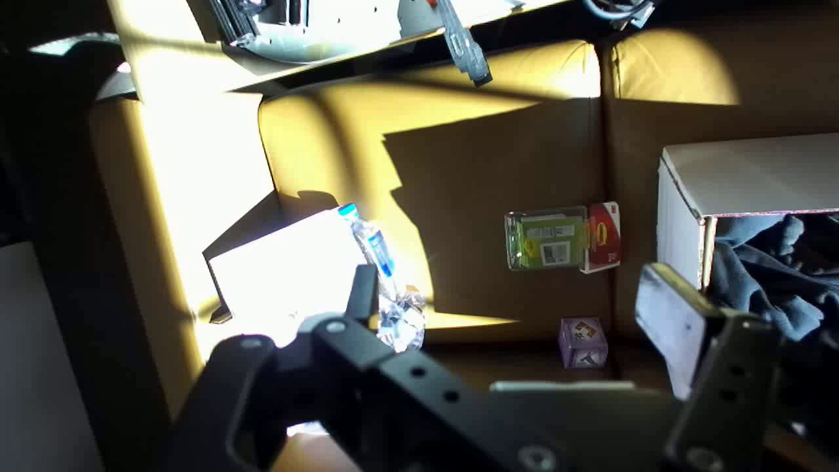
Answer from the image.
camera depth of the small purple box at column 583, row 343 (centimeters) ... 79.6
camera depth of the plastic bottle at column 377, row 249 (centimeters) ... 80.6
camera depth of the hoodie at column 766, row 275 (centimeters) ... 51.3
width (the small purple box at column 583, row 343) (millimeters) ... 78
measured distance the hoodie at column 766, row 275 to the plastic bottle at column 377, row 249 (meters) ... 0.531
